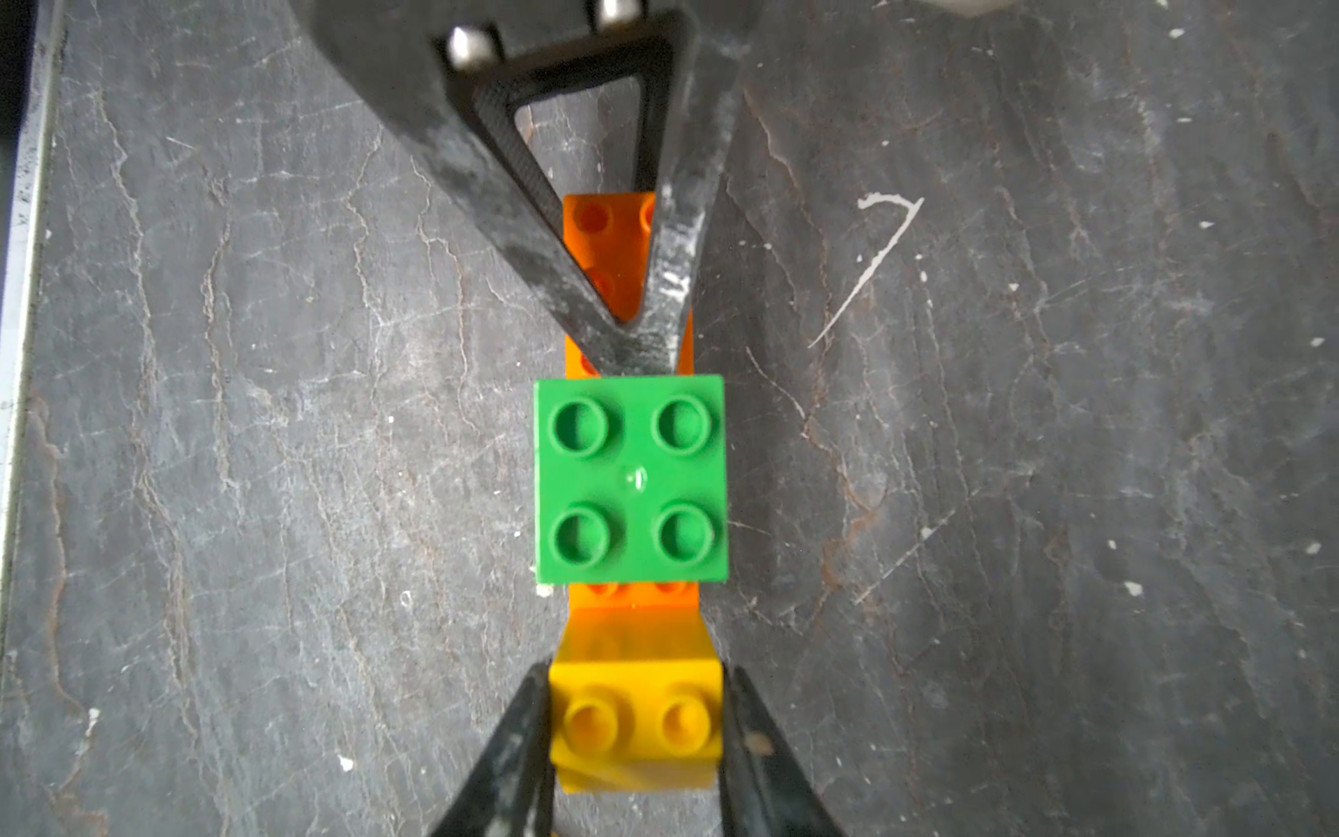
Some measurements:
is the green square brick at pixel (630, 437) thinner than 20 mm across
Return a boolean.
False

